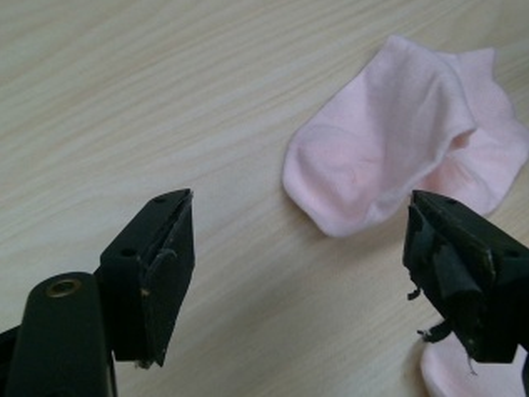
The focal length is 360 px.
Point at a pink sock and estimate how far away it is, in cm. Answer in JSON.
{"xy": [419, 129], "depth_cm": 16.7}
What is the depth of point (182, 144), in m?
0.172
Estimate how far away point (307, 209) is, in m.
0.161
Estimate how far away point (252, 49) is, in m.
0.196
